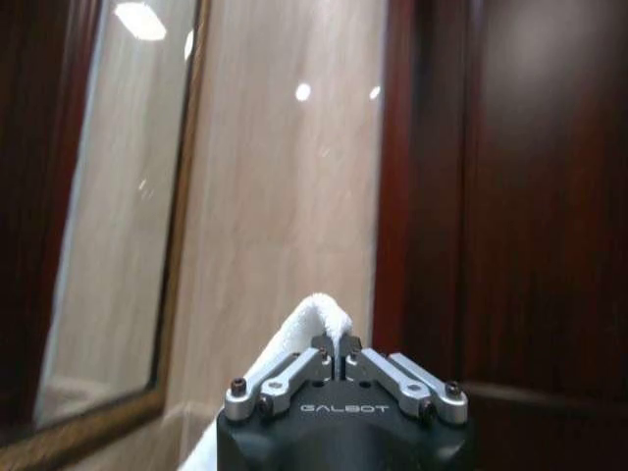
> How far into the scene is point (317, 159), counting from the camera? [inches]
About 28.8 in from the camera.
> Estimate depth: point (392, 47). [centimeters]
68.9 cm from the camera.
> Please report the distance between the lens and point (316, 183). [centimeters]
Depth: 72.4 cm.
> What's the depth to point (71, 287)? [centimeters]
It's about 76.8 cm away.
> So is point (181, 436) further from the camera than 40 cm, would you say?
Yes
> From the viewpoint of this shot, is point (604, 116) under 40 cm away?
No
